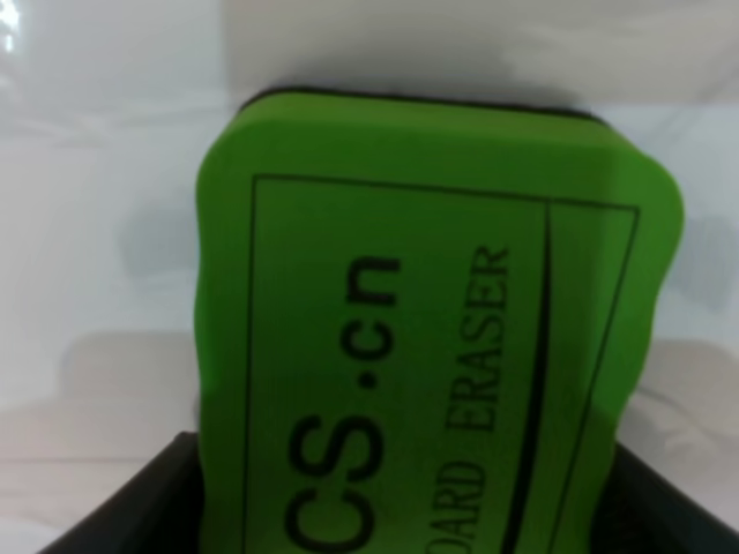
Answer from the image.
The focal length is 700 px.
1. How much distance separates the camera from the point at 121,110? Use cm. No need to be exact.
Roughly 11 cm
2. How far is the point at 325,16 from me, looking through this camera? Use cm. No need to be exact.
Roughly 10 cm
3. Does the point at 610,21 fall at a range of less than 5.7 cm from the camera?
No
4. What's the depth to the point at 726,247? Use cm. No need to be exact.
Roughly 12 cm
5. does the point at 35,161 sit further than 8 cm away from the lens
Yes
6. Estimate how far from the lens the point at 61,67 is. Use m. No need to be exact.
Roughly 0.11 m
